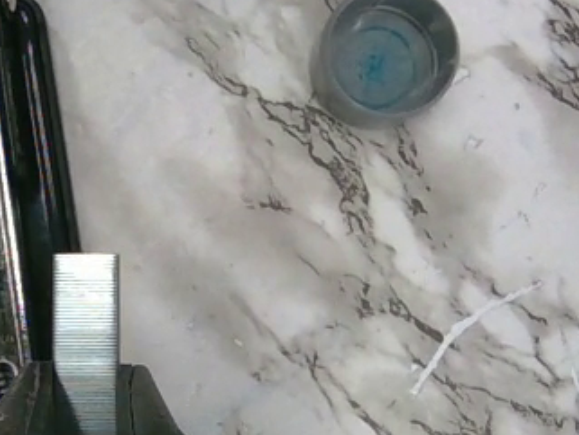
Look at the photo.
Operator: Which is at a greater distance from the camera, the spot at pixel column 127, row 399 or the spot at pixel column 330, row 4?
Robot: the spot at pixel column 330, row 4
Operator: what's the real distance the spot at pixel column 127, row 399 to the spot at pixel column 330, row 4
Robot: 13.1 cm
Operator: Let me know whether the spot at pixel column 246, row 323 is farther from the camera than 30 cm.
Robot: nope
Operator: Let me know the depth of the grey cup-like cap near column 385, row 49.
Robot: 21.2 cm
